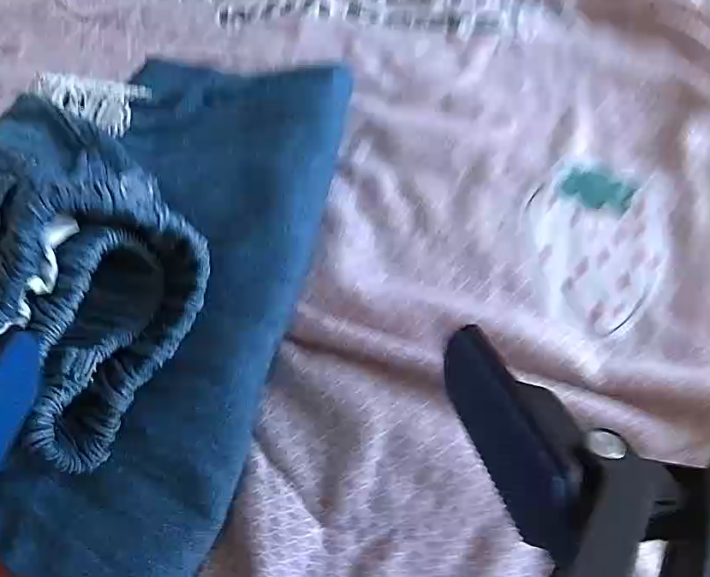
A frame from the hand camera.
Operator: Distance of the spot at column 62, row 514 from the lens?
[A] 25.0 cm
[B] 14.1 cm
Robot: [B]
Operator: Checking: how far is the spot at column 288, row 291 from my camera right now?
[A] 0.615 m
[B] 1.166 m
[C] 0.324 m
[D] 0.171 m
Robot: [D]
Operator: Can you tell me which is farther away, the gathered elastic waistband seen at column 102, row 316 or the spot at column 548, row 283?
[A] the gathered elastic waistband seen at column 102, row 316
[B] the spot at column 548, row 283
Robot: [B]
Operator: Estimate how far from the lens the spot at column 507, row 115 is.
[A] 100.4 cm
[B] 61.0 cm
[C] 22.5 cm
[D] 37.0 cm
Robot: [C]
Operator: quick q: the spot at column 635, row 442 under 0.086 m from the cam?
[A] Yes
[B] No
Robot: [B]
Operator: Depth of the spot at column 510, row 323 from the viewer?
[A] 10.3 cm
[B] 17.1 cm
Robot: [B]
